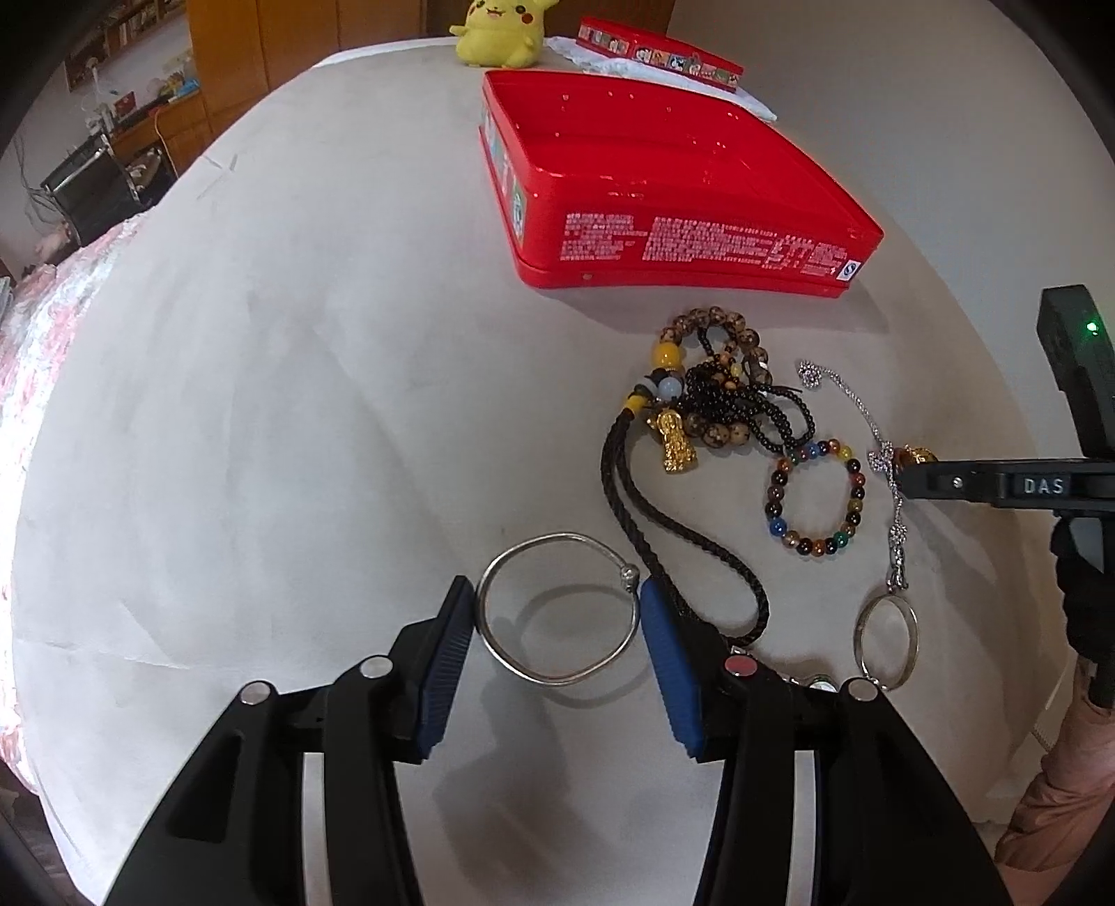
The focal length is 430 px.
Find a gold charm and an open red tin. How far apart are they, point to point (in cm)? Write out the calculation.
Gold charm: pixel (672, 446), depth ≈ 17.2 cm
Open red tin: pixel (668, 187), depth ≈ 15.8 cm
Offset across the image ≈ 11.9 cm
Depth offset = 17.2 − 15.8 = 1.4 cm
Straight-line distance = √(offset across the image² + depth offset²) = √(11.9² + 1.4²) = 12.0 cm
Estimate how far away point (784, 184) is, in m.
0.27
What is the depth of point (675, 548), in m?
0.16
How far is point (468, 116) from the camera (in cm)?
30.4
